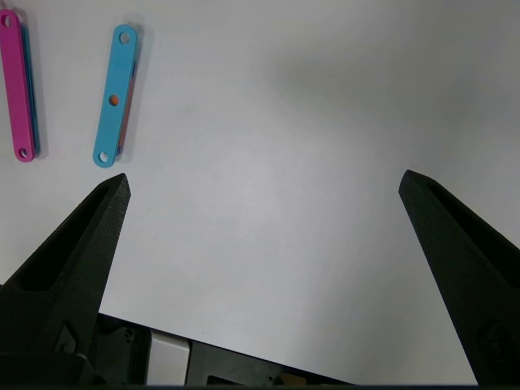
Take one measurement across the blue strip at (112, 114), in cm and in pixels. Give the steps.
True size ~ 11.8 cm
Opposite edges: (104, 167), (128, 25)
Size in pixels = sqrt((128 - 104)**2 + (167 - 25)**2) = 144 px
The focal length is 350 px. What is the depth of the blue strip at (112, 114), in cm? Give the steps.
Depth = focal length * true size / size in pixels = 350 * 11.8 / 144 = 28.7 cm
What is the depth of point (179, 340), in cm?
44.4
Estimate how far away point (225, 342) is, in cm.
35.4
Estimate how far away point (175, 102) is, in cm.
29.8
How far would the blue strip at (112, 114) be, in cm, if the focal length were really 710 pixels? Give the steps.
Depth = focal length * true size / size in pixels = 710 * 11.8 / 144 = 58.2 cm
